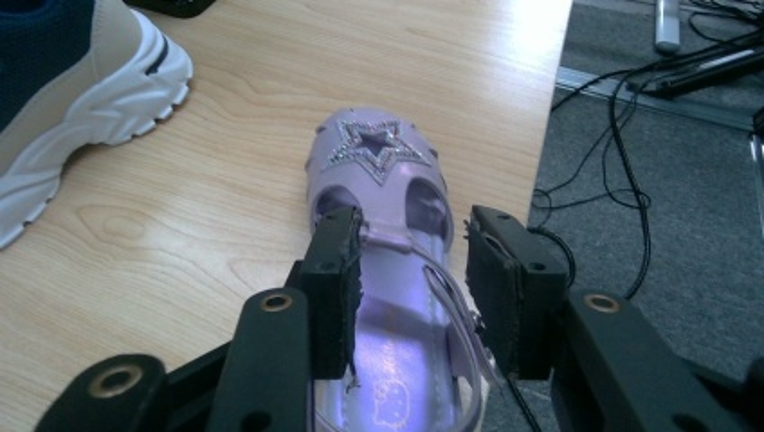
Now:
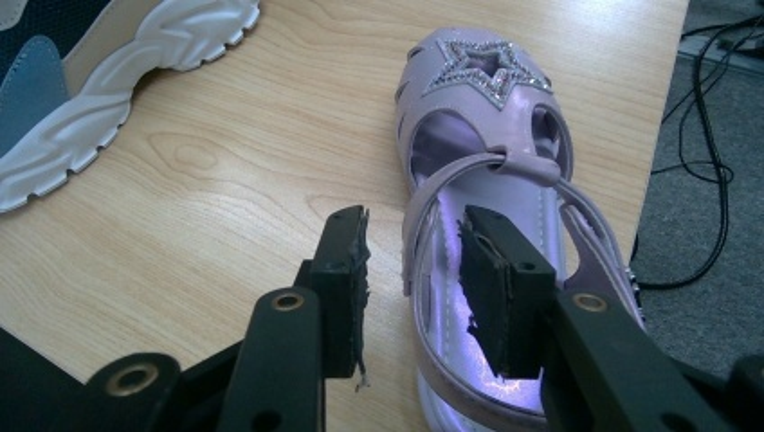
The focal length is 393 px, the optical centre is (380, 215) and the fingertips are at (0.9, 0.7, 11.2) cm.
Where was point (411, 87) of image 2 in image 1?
[315, 162]
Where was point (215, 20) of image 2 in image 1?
[144, 99]
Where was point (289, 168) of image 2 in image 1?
[213, 234]
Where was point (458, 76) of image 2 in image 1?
[350, 155]
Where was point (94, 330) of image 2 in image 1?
[13, 406]
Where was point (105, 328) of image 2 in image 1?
[24, 403]
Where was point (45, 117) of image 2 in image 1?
out of view
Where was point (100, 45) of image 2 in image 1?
[29, 129]
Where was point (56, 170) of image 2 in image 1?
out of view
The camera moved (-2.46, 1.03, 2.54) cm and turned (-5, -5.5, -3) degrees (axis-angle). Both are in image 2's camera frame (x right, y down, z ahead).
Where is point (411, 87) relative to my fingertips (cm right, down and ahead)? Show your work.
In image 1: (315, 162)
Lens distortion: small
Without the rotation = (315, 162) rotated by (5, 5.5, 3) degrees = (356, 125)
Parallax in x = 356 - 411 = -55 px
Pixels from centre = 356 - 380 = -24 px
Depth = (focal length * move right - pixels from centre * move ahead) / parallax = (393 * (-2.46) - (-24) * 2.54) / (-55) = (-966.78 - (-60.96)) / (-55) = -905.82 / (-55) = 16.5 cm
Right of the camera = (x - centre x) * depth / focal length = (411 - 380) * 16.5 / 393 = 1.3 cm
Down from the camera = (y - centre y) * depth / focal length = (87 - 215) * 16.5 / 393 = -5.4 cm
From the fingertips = (right, down, depth) - fingertips = (1.3, -5.4, 16.5) - (0.9, 0.7, 11.2) = (0.4, -6.1, 5.3) cm
If I closed now, would that point be between the fingertips? no
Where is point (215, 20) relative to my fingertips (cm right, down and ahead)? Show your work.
In image 1: (144, 99)
Lens distortion: small
Without the rotation = (144, 99) rotated by (5, 5.5, 3) degrees = (193, 56)
Parallax in y = 56 - 20 = 36 px
Pixels from centre = 56 - 215 = -159 px
Depth = (focal length * move down - pixels from centre * move ahead) / parallax = (393 * 1.03 - (-159) * 2.54) / 36 = (404.79 - (-403.86)) / 36 = 808.65 / 36 = 22.5 cm
Right of the camera ~ -9.6 cm
Down from the camera ~ -11.3 cm
From the fingertips = (right, down, depth) - fingertips = (-9.6, -11.3, 22.5) - (0.9, 0.7, 11.2) = (-10.5, -12.0, 11.3) cm
If I closed now, would that point be between the fingertips? no
